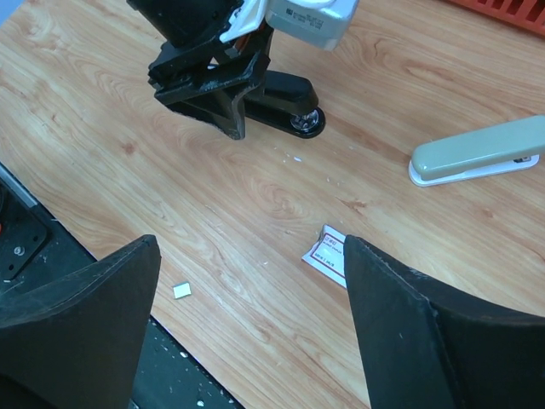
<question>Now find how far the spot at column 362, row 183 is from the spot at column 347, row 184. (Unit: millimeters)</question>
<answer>14 mm</answer>
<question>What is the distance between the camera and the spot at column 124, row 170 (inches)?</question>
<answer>16.1 in</answer>
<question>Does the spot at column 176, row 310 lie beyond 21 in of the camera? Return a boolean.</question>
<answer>False</answer>
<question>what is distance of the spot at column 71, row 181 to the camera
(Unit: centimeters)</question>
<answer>41.9 cm</answer>
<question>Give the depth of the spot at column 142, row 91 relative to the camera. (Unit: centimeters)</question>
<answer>44.0 cm</answer>
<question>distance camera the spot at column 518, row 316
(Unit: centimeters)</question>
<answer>7.2 cm</answer>
